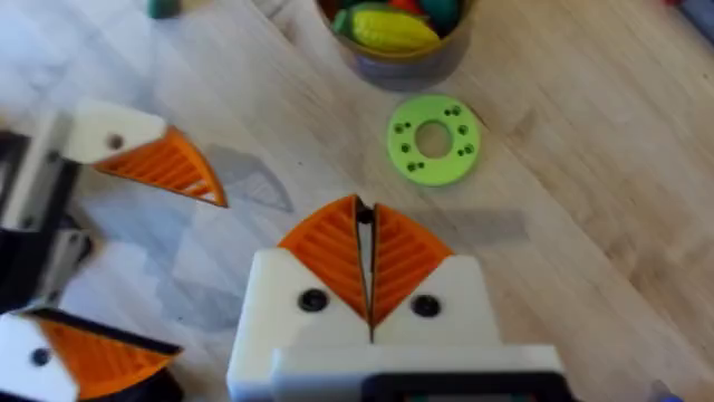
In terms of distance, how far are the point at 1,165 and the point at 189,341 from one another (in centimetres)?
25.3

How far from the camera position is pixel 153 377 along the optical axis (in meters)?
0.395

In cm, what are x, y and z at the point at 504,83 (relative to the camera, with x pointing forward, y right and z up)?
(40.8, 14.3, 11.2)

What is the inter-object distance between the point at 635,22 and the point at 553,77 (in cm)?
9.8

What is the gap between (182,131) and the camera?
412 mm

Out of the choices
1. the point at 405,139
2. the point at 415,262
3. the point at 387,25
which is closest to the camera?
the point at 415,262

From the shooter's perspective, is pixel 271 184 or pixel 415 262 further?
pixel 271 184

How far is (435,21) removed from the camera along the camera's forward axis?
350 millimetres

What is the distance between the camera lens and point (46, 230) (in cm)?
23.7

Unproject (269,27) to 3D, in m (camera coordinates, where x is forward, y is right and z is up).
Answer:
(0.412, -0.093, 0.170)

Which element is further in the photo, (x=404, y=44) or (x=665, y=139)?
(x=665, y=139)

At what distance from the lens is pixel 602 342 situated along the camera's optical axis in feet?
1.321

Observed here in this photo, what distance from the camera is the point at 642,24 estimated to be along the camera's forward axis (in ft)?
1.335

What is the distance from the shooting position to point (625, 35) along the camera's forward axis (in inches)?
16.03

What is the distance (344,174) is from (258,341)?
0.294m

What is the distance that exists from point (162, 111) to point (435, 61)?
280 millimetres

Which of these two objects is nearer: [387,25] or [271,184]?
[387,25]

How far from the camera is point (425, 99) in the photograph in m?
0.390

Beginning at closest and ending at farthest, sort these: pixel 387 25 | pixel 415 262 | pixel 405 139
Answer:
1. pixel 415 262
2. pixel 387 25
3. pixel 405 139

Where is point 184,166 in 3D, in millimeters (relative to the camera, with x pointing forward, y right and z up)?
(245, -107, 17)

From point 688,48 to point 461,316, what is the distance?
442 mm

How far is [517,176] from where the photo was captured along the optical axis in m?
0.407

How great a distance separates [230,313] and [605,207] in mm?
389
